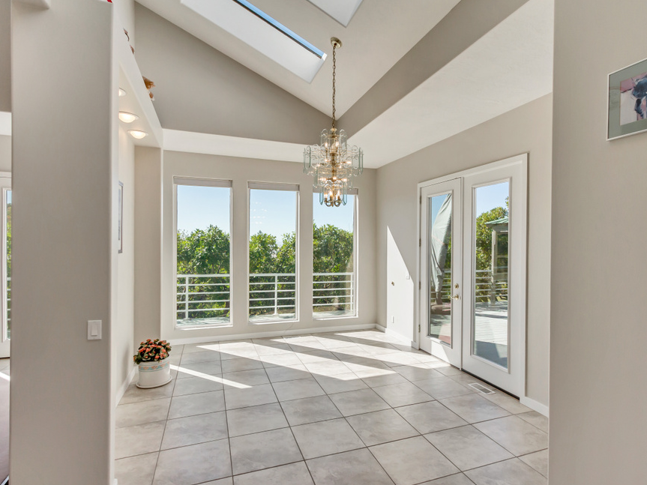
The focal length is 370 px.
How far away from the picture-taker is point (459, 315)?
4033mm

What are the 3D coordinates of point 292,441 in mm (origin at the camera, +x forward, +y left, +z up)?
(2656, 217, -1412)

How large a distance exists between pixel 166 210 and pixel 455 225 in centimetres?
377

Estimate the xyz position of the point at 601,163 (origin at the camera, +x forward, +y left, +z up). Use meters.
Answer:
(1.57, -1.23, 0.35)

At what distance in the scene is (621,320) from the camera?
1483mm

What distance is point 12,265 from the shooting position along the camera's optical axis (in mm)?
1935

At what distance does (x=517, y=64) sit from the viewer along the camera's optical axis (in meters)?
2.48

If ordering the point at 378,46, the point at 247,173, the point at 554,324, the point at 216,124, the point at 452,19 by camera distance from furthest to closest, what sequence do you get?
the point at 247,173 > the point at 216,124 > the point at 378,46 > the point at 452,19 > the point at 554,324

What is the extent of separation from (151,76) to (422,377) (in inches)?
173

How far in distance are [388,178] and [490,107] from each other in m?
2.53

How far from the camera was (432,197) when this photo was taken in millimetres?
4605

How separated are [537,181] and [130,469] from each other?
11.9 feet

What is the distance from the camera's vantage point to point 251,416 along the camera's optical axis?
121 inches

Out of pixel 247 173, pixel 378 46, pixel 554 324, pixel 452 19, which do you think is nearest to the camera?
pixel 554 324

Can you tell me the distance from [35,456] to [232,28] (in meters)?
3.82

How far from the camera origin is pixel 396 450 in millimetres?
2498

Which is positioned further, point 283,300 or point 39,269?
point 283,300

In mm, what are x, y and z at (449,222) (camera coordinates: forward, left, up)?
(4242, -1477, 236)

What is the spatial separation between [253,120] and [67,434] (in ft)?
11.7

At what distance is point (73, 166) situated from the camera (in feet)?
6.57

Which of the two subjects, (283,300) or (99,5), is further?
(283,300)

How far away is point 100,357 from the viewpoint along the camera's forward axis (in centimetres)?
202

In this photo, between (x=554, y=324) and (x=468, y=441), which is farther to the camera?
(x=468, y=441)
